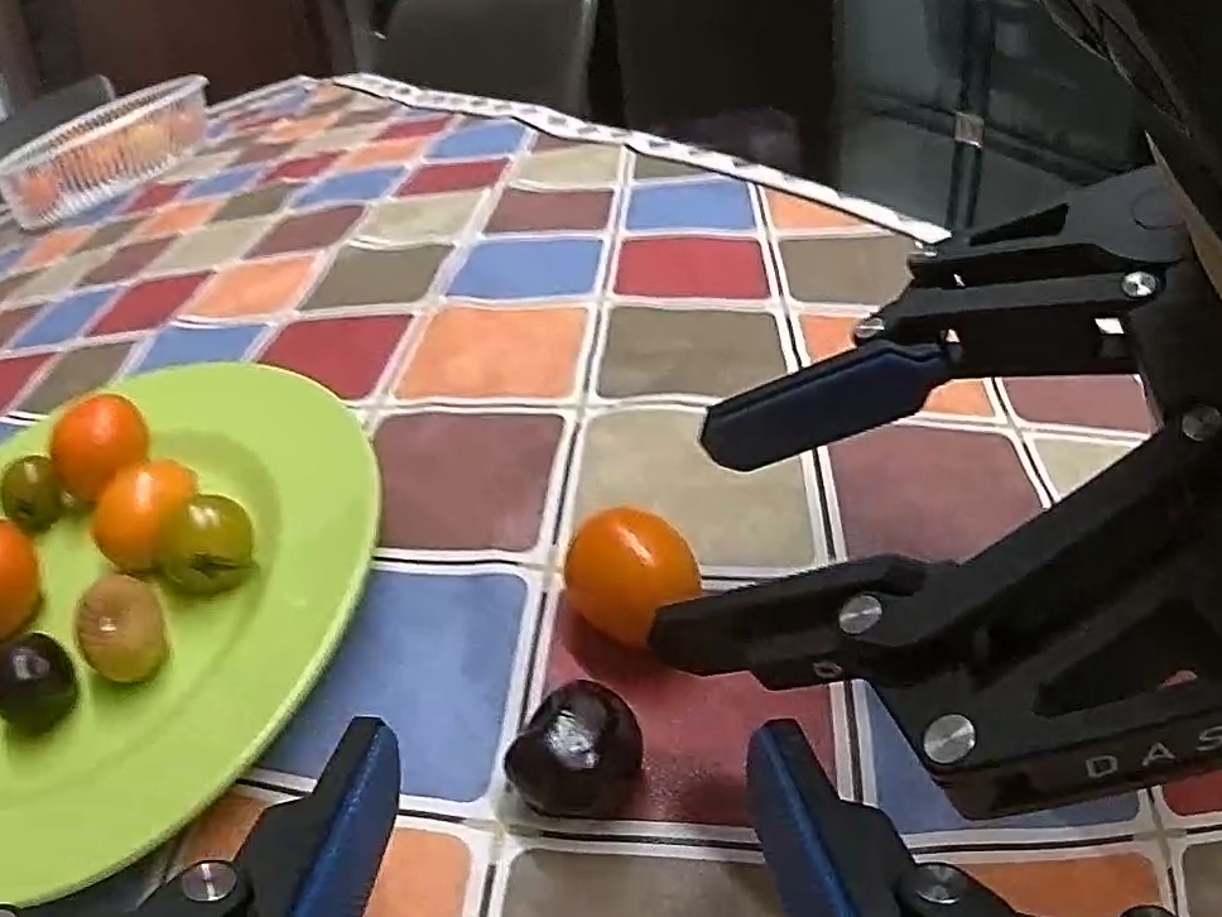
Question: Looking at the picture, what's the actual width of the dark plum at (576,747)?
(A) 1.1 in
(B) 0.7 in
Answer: A

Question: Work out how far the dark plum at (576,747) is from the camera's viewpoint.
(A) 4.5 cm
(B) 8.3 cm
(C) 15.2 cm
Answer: C

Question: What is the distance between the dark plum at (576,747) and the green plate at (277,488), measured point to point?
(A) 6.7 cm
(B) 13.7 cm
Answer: B

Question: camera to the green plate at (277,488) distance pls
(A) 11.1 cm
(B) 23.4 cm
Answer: B

